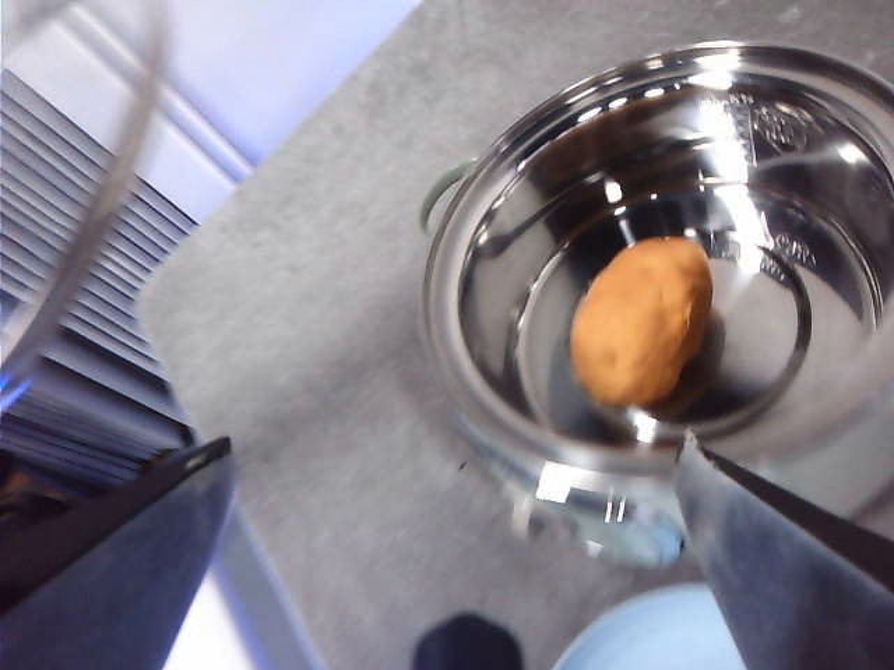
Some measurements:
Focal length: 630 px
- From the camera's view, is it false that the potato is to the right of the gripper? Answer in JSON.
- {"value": "no"}
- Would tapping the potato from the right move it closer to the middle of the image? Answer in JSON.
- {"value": "yes"}
